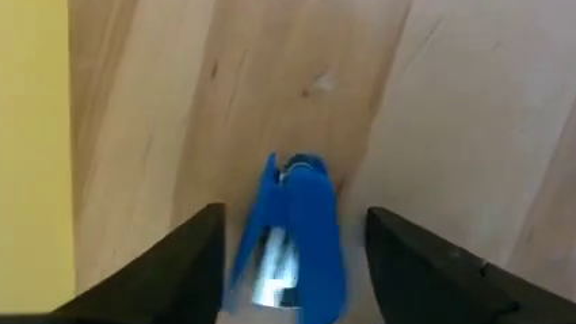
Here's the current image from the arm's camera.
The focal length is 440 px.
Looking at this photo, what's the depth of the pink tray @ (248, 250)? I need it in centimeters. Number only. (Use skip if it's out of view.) skip
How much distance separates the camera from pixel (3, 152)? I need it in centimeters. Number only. 10.5
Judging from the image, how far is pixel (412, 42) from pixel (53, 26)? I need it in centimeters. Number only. 8.6
